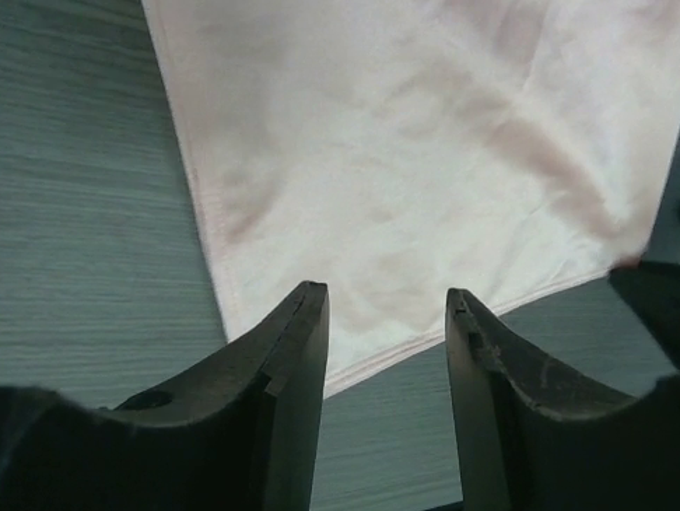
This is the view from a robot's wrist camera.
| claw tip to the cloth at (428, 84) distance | 10 cm |
